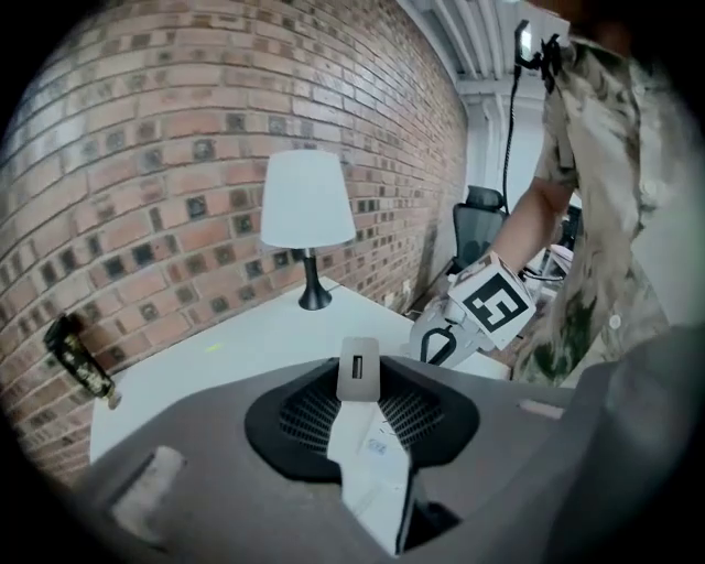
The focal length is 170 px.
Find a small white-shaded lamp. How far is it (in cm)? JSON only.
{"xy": [306, 214], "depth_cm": 27.1}
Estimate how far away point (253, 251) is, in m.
0.380
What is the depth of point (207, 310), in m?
0.327
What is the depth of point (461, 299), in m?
0.161
